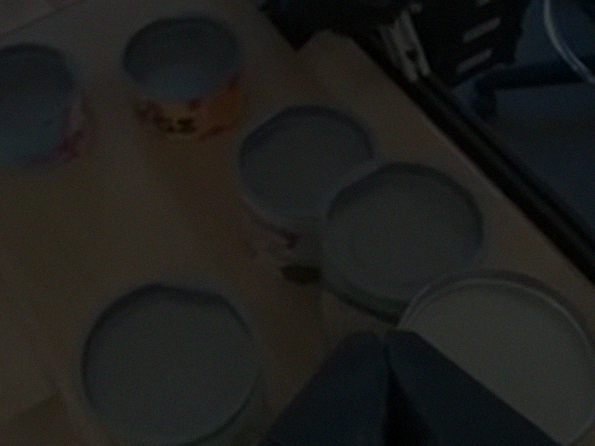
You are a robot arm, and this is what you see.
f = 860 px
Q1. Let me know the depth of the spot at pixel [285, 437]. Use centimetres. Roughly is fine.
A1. About 7 cm.

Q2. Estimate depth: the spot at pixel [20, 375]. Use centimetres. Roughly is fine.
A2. About 55 cm.

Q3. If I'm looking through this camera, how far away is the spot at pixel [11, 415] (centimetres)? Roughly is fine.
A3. About 53 cm.

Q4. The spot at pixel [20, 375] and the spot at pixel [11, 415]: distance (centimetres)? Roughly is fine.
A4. About 3 cm.

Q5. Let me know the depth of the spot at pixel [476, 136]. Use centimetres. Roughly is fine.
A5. About 65 cm.

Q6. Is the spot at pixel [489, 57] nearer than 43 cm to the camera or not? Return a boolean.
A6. False

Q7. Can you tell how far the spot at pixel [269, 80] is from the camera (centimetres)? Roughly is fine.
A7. About 45 cm.

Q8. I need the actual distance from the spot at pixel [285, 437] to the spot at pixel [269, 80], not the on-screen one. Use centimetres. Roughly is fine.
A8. About 38 cm.

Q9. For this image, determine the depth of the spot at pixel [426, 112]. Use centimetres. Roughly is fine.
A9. About 67 cm.

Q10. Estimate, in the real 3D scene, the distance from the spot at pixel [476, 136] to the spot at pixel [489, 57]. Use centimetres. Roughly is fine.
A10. About 29 cm.

